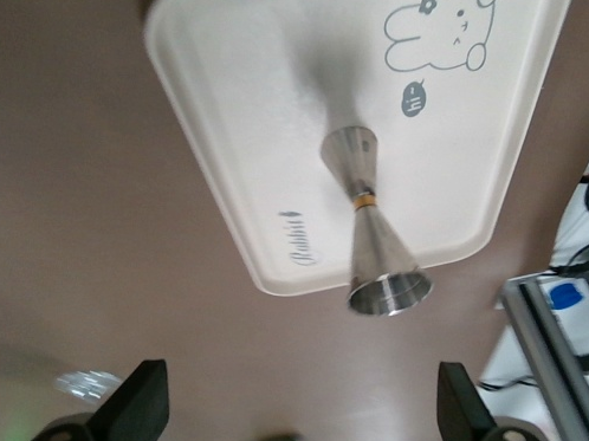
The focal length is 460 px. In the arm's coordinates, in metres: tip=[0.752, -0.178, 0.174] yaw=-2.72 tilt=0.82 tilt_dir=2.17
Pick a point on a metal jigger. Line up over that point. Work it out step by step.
Metal jigger: at (389, 281)
Going straight down, the gripper lands at: (256, 99)
Gap right in the picture: about 0.055 m
Gap up in the picture: about -0.046 m
Picture right, in the arm's axes = (cos(yaw), sin(yaw)) = (cos(-2.72), sin(-2.72)) = (-0.912, -0.409)
Picture up, in the arm's axes = (-sin(yaw), cos(yaw)) = (0.409, -0.912)
Move = gap right * picture right + gap up * picture up = 0.055 * (-0.912, -0.409) + (-0.046) * (0.409, -0.912) = (-0.069, 0.019) m
Goal = tip + move = (0.752, -0.178) + (-0.069, 0.019) = (0.683, -0.159) m
Length of the move = sqrt((-0.069)^2 + 0.019^2) = 0.072 m
Lined up already (within 0.02 m)? 0.072 >= 0.02, so no
